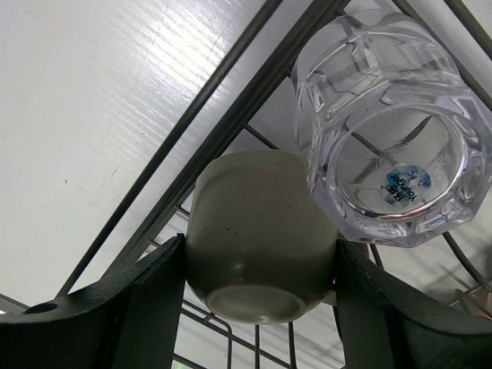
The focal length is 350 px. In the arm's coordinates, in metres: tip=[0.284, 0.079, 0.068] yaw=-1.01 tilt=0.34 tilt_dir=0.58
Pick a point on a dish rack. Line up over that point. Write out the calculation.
Dish rack: at (330, 1)
Where the gripper would land: (262, 246)
Error right in the image ≈ 0.027 m
Error up in the image ≈ 0.090 m
Image right, in the arm's axes = (cos(yaw), sin(yaw)) = (cos(-1.01), sin(-1.01)) = (0.532, -0.847)
Image up, in the arm's axes = (-sin(yaw), cos(yaw)) = (0.847, 0.532)
Move = error right · image right + error up · image up = 0.027 · (0.532, -0.847) + 0.090 · (0.847, 0.532) = (0.091, 0.025) m
New position = tip + move = (0.284, 0.079) + (0.091, 0.025) = (0.375, 0.104) m
Distance to move = √(0.091² + 0.025²) = 0.094 m
Lined up already (within 0.02 m)? 0.094 ≥ 0.02, so no
